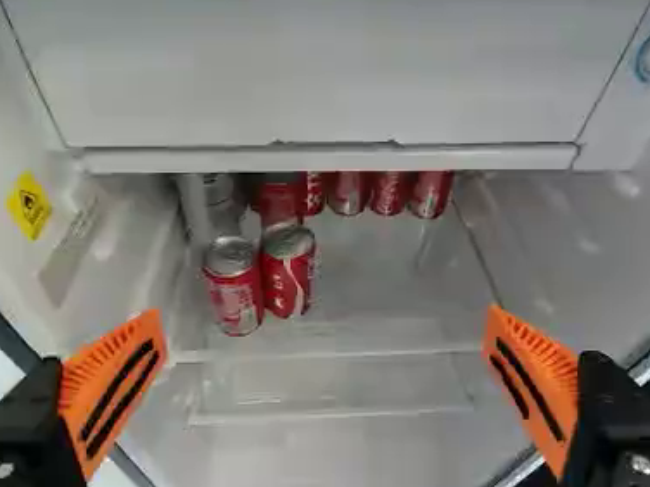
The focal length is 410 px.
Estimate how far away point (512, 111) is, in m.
0.255
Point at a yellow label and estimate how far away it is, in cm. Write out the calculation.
Position in the image: (28, 202)
Edges: (14, 183), (43, 227)
Size in pixels = √((43 − 14)² + (227 − 183)²) = 53 px
Real size ≈ 3.1 cm
Distance from the camera = focal length × real size ÷ size in pixels = 410 × 3.1 ÷ 53 = 24.0 cm
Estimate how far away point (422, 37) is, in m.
0.216
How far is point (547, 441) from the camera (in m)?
0.131
